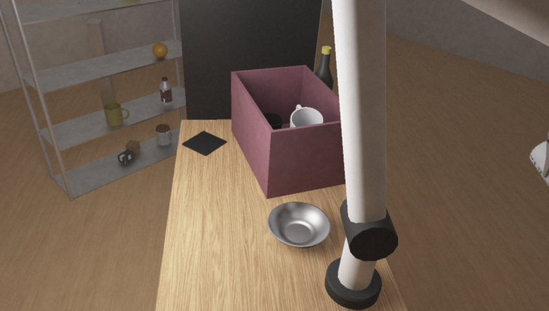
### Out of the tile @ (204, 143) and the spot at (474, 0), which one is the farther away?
the tile @ (204, 143)

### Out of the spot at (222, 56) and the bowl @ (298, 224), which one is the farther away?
the spot at (222, 56)

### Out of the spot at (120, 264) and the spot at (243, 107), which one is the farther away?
the spot at (120, 264)

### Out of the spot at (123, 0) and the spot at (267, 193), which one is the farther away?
the spot at (123, 0)

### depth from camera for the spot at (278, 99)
4.7 feet

